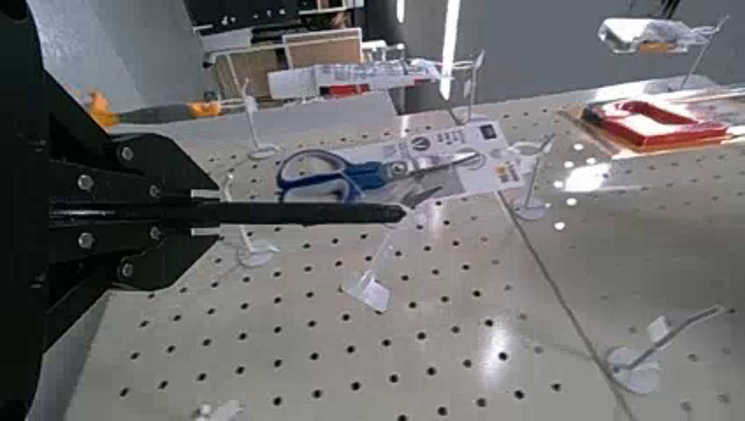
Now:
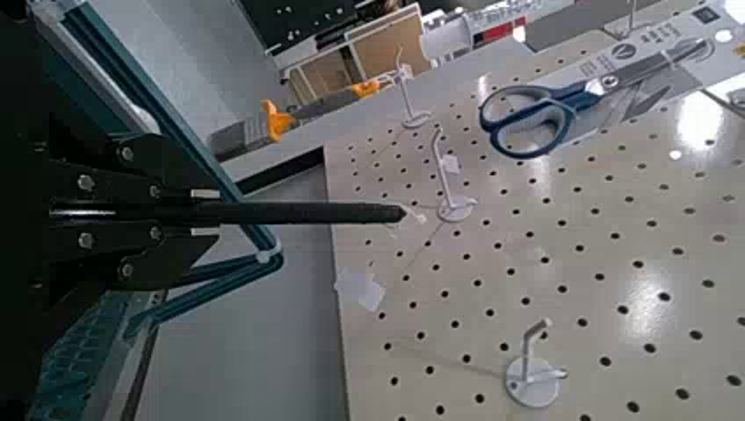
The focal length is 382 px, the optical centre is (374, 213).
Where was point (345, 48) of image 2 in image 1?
[280, 49]
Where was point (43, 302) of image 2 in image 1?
on the gripper
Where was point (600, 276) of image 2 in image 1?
[352, 348]
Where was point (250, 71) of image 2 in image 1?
[169, 43]
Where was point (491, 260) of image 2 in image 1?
[266, 314]
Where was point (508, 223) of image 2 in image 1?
[297, 278]
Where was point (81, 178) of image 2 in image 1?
on the gripper
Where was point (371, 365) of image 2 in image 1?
[97, 412]
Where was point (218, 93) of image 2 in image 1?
[121, 57]
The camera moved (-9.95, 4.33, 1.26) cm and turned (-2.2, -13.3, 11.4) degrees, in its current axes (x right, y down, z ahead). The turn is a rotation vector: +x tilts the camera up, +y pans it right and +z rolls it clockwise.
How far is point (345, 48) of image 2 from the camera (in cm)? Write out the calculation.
In image 1: (280, 49)
Lens distortion: small
With the camera's turn undone = (280, 49) rotated by (2.2, 13.3, -11.4) degrees = (338, 51)
Parallax in x = 338 - 345 = -7 px, too small to triangulate
Depth ≈ 509.6 cm
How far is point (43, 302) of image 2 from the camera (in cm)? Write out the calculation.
In image 1: it moves with the camera, so can't triangulate
Depth ≈ 6.9 cm
